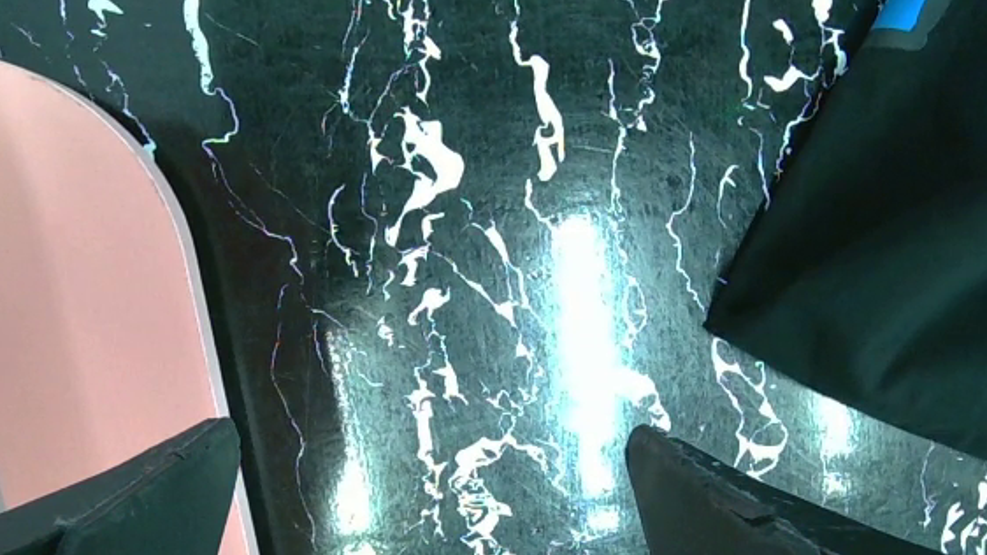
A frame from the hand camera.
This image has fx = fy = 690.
> How far off is the black fabric at x=863, y=281 from whoever took this picture?
Roughly 32 cm.
> Estimate how far the black fabric at x=863, y=281 sits to the left or right of the gripper tips.
20 cm to the right.
